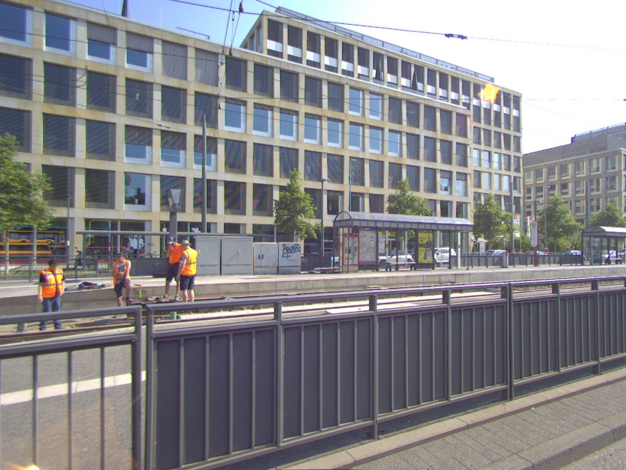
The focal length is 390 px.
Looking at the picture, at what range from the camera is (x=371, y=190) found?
142 feet

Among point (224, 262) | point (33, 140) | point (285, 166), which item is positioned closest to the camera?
point (224, 262)

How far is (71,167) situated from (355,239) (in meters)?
23.8

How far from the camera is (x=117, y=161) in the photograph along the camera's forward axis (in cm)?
3147

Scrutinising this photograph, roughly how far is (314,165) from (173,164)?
1390 cm

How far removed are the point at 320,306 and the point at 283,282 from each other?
418cm

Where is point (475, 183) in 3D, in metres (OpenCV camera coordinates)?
(28.82, -8.68, 67.54)

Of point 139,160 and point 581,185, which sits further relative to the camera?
point 581,185

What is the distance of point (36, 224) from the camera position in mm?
24595

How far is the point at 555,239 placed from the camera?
2335 inches

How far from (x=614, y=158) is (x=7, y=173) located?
88196 millimetres

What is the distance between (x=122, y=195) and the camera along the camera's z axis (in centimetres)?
3215

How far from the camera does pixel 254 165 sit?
37165 millimetres

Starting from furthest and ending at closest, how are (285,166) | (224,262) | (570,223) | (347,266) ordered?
1. (570,223)
2. (285,166)
3. (347,266)
4. (224,262)

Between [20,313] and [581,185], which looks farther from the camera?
[581,185]

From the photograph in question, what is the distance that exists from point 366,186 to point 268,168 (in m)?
11.5

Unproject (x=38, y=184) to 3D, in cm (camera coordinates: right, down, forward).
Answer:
(-1664, -293, 2398)

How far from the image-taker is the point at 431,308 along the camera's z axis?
22.1 ft

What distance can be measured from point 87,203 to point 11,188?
7181 mm

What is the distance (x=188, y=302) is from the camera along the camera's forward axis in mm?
10112

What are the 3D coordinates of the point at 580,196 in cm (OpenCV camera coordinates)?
(5357, -746, 7535)

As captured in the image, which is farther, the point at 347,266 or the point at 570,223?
the point at 570,223

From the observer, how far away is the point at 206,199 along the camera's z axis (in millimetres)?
35036
